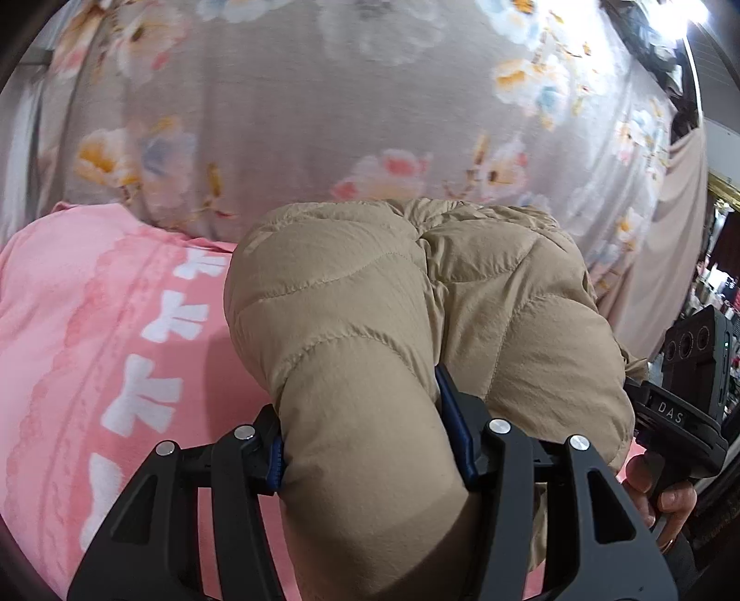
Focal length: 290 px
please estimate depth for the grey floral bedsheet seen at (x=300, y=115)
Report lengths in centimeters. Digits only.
38.0
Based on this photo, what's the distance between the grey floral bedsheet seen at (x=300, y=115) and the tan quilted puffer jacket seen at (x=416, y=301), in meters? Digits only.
0.410
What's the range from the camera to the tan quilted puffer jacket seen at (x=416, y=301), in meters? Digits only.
0.133
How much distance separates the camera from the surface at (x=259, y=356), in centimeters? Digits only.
11.3
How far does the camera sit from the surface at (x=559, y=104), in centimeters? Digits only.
46.9
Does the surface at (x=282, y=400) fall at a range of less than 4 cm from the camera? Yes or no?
no
